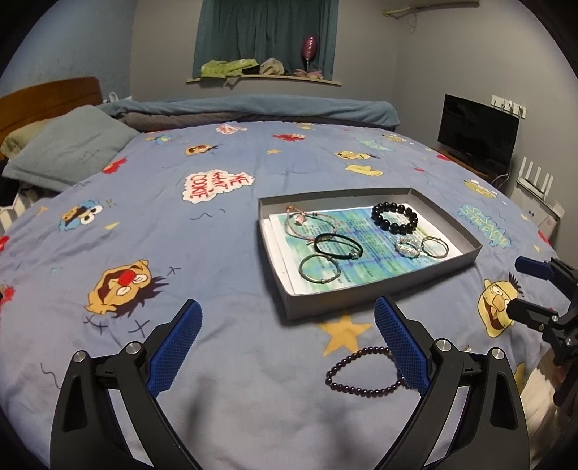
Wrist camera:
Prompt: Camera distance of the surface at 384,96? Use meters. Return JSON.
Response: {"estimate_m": 2.09}

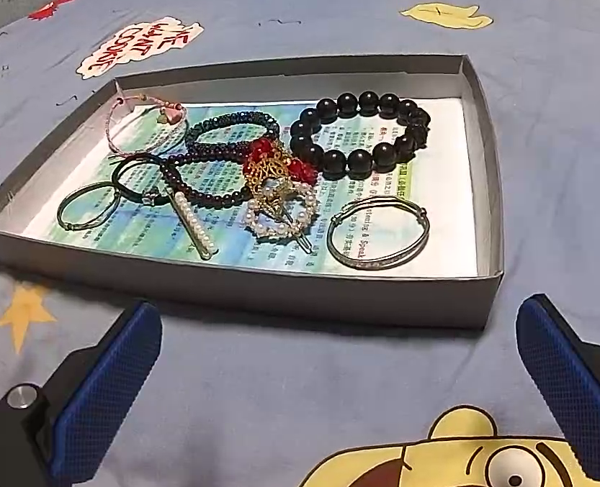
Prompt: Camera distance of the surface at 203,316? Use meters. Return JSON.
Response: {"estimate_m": 0.20}

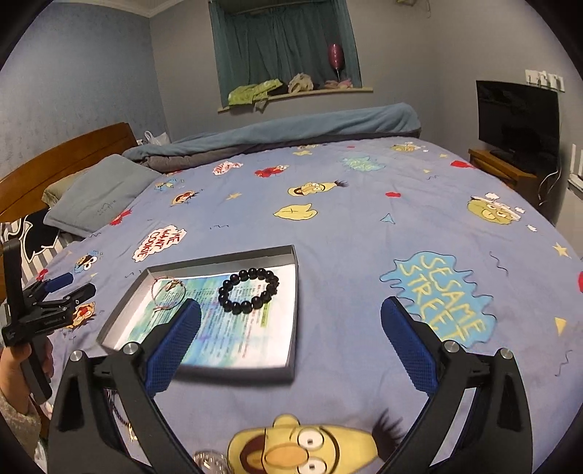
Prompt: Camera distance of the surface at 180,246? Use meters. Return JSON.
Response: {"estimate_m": 0.47}

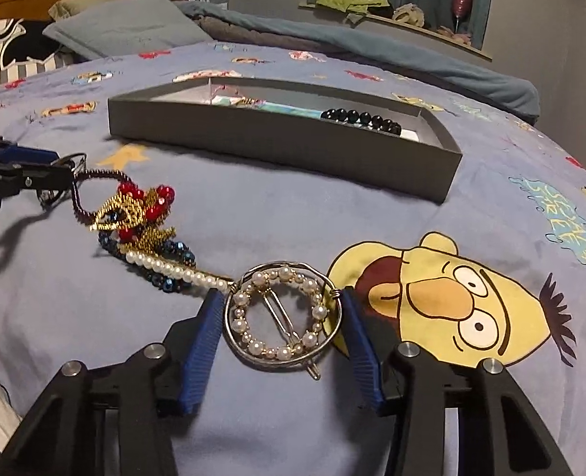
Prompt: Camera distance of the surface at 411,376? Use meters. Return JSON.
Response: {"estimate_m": 0.07}

